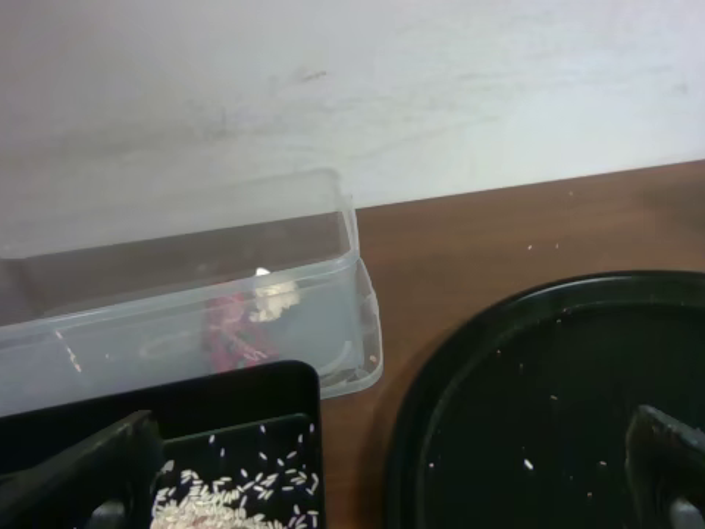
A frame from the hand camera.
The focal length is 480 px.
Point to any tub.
(147, 318)
